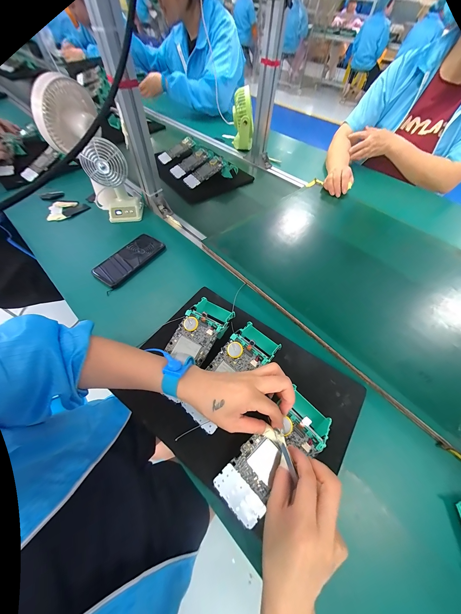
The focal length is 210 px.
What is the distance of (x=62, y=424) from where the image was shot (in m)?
0.327

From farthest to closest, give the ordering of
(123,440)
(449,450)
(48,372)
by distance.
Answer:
(123,440) → (449,450) → (48,372)

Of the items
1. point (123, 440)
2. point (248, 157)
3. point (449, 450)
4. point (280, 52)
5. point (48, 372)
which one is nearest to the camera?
point (48, 372)

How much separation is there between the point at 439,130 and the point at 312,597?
121.9cm

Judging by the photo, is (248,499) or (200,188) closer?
(248,499)

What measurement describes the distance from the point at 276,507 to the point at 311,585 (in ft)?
0.175

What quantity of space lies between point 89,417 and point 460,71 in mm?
1403

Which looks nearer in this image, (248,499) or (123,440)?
(248,499)

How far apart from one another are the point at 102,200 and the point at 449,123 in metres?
1.146

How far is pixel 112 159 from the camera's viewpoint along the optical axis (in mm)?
474

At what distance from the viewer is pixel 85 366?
0.875 ft

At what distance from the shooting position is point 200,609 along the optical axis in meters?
0.714

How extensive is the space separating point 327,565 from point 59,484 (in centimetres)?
29.6

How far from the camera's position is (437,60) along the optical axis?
69.3cm

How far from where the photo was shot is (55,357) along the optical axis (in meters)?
0.249

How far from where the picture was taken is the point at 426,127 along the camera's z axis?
2.478 ft

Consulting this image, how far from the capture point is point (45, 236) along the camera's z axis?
24.92 inches

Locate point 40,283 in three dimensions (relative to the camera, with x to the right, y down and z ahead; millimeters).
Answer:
(-725, -89, 809)

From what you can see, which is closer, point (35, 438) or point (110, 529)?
point (35, 438)

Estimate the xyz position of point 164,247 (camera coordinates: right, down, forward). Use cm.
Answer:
(-16.3, -14.8, 52.4)

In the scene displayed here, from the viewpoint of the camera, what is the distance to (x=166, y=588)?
1.030 feet

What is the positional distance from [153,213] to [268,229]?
1.159 ft

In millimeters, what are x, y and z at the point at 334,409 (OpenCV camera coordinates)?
(162, 159, 329)
